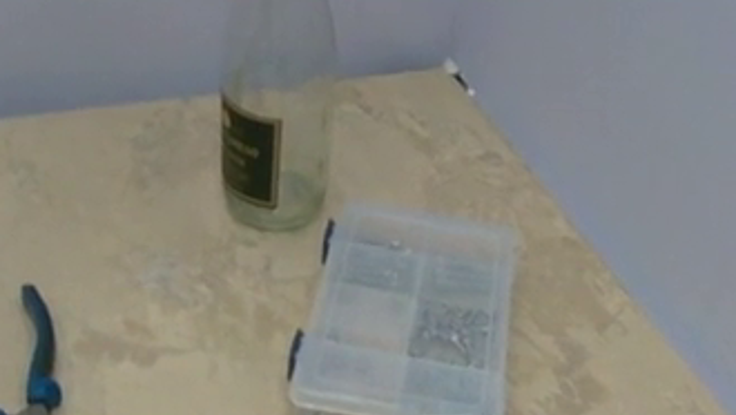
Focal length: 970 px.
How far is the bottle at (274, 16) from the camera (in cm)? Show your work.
Real span ≈ 6.7 cm
Opposite edges: (232, 13), (330, 21)
Span in pixels = √((330 − 232)² + (21 − 13)²) = 98 px
Depth = focal length × real span / span in pixels = 970 × 6.7 / 98 = 66.3 cm
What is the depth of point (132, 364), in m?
0.650
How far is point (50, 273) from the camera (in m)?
0.695
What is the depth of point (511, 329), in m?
0.735
